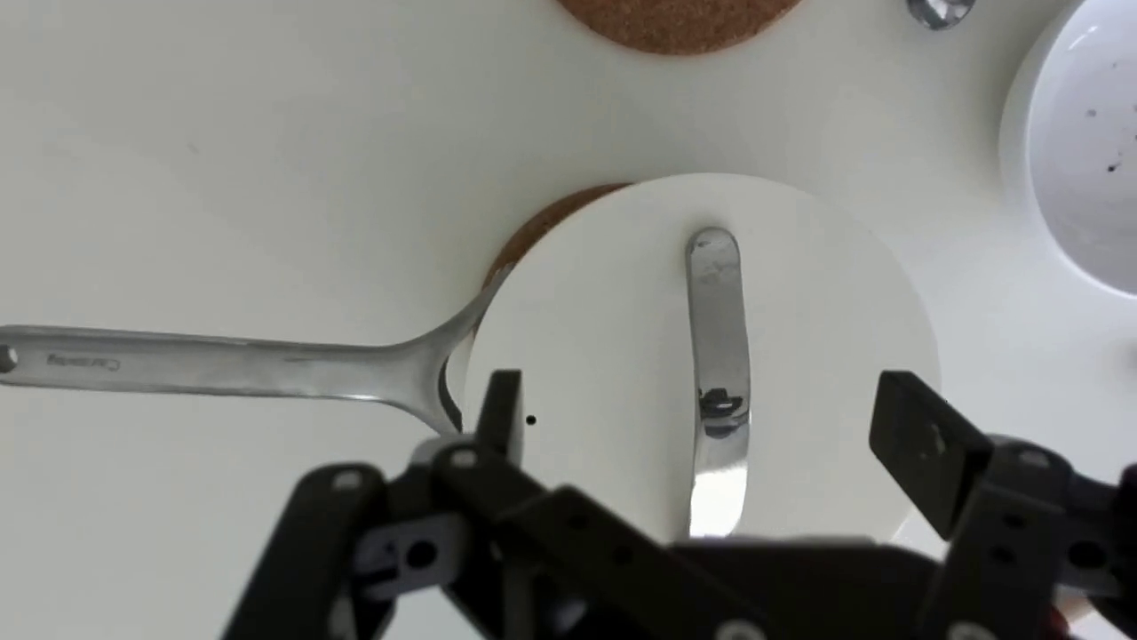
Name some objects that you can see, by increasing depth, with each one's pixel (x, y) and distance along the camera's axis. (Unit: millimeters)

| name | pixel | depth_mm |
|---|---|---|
| metal spoon | [716, 304] | 255 |
| white pot lid | [593, 318] | 267 |
| metal handled saucepan | [409, 376] | 280 |
| white bowl | [1068, 145] | 374 |
| brown cork trivet | [540, 224] | 378 |

